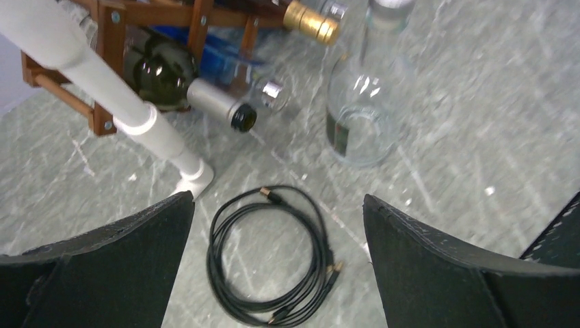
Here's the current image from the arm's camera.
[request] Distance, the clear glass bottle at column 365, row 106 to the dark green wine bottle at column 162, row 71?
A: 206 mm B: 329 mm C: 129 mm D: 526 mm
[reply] A
